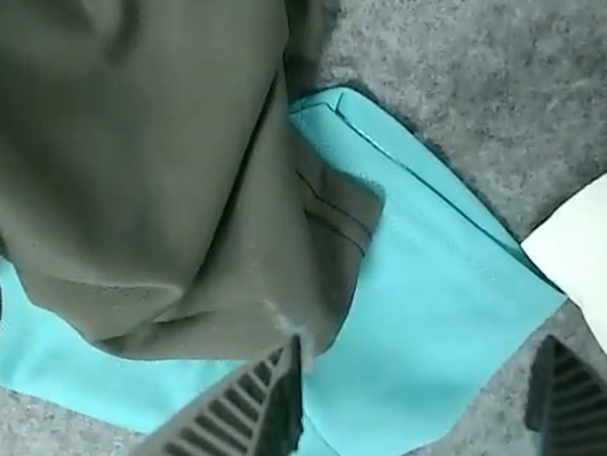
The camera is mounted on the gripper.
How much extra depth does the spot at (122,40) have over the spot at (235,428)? About 6.7 centimeters further away.
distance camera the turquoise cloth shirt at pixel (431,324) It's roughly 21.9 centimeters from the lens.
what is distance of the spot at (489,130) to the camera Estimated at 20.9 centimeters.
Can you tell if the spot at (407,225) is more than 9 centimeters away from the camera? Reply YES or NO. YES
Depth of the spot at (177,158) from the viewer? Roughly 17.0 centimeters.
